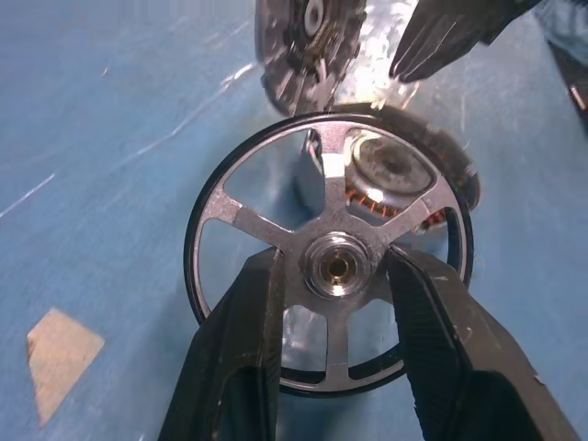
Is it more than 90 millimetres from the camera to the spot at [73, 288]? Reply YES or NO.
YES

Is the spot at [424, 283] or the spot at [30, 424] the nearer one?
spot at [424, 283]

how much farther is the spot at [546, 269] compared to the spot at [277, 84]
I need it in mm. Leave out the unit.
77

How much distance separates the camera from the spot at [433, 296], in mm? Leave out the unit.
70

Compute the depth of the spot at [112, 118] in camera coordinates. I need it in mm. Leave out the unit.
205

